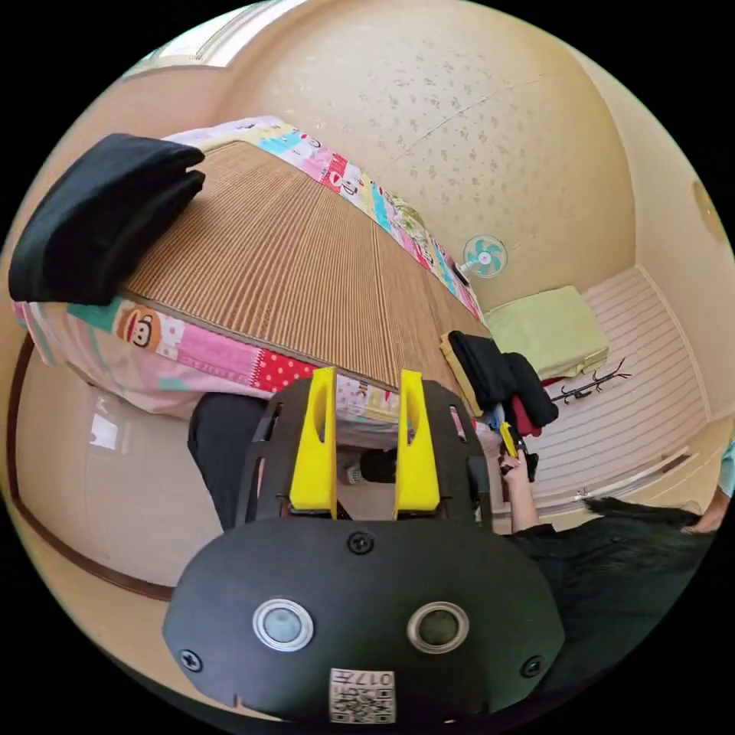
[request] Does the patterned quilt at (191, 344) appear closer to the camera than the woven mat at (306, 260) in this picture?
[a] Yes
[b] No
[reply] a
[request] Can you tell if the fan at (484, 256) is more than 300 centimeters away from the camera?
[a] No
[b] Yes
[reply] a
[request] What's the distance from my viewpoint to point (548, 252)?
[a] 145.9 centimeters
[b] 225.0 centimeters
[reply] a
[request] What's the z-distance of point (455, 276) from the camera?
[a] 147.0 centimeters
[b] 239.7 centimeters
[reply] a
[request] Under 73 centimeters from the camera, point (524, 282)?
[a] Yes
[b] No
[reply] b
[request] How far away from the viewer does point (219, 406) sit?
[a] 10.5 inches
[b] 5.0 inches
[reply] a
